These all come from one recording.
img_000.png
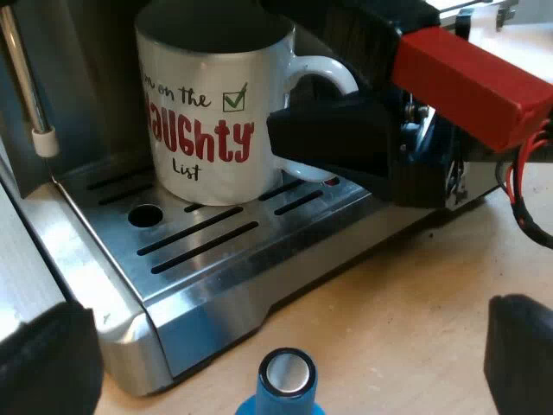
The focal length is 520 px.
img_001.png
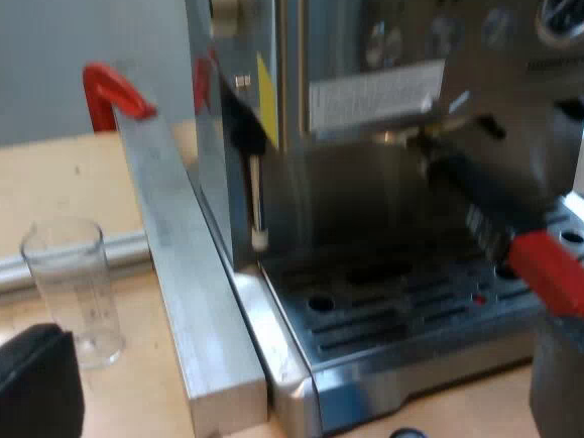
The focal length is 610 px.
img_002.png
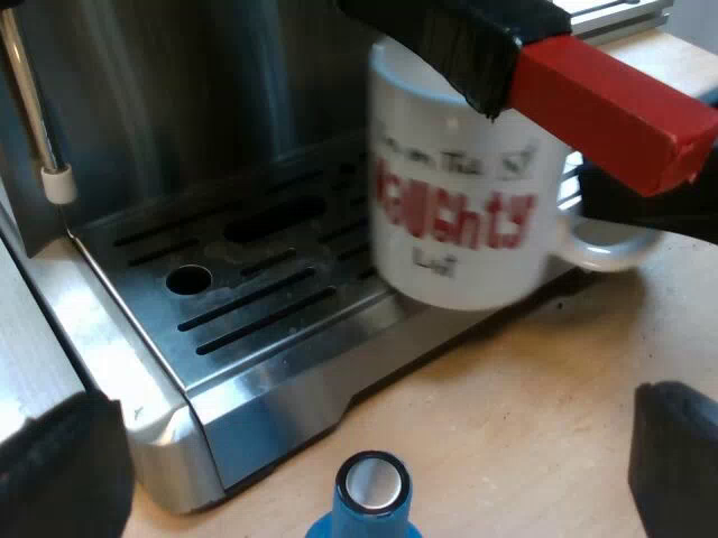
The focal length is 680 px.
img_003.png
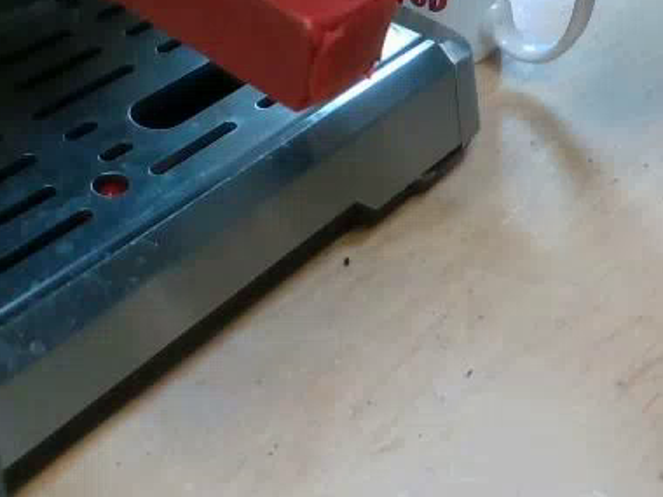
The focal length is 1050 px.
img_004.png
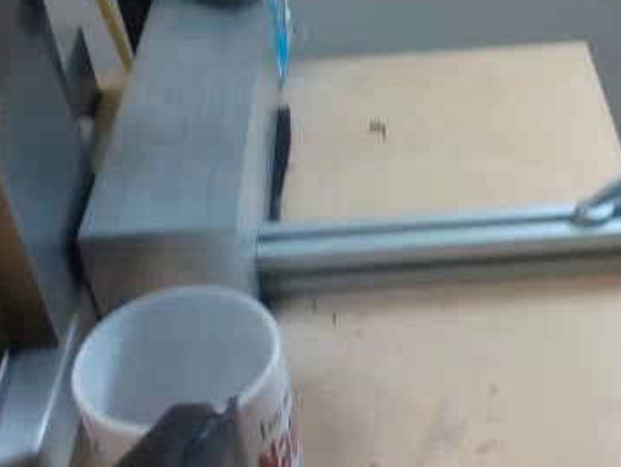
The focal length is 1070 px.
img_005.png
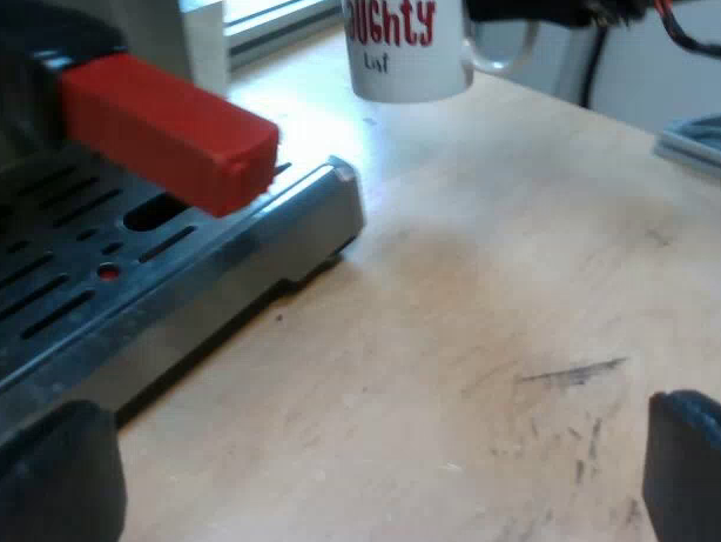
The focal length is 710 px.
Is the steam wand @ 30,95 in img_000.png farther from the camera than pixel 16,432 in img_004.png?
no
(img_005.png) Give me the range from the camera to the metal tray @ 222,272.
33.0 cm
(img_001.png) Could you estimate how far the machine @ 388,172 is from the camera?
45.9 cm
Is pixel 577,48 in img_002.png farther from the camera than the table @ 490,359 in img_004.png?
no
